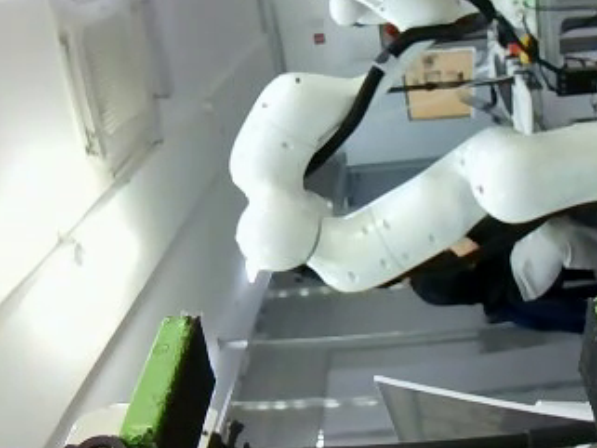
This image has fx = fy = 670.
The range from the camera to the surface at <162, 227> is 3.499 m.
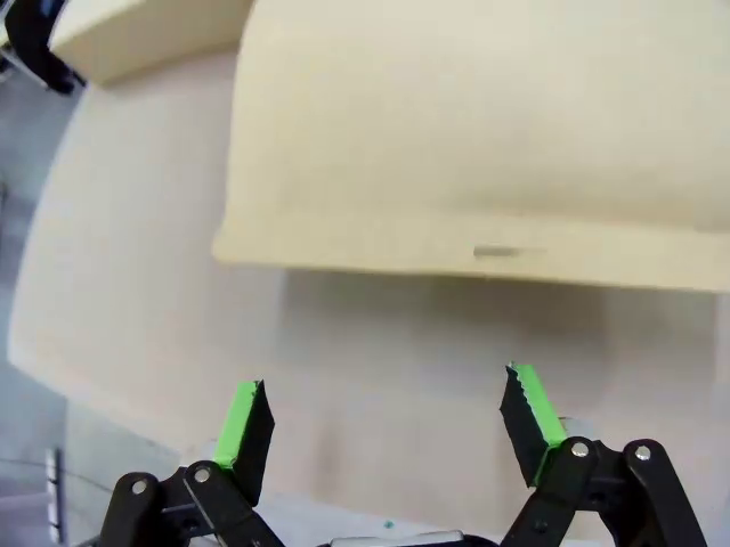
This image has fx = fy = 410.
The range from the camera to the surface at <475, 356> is 0.207 m.
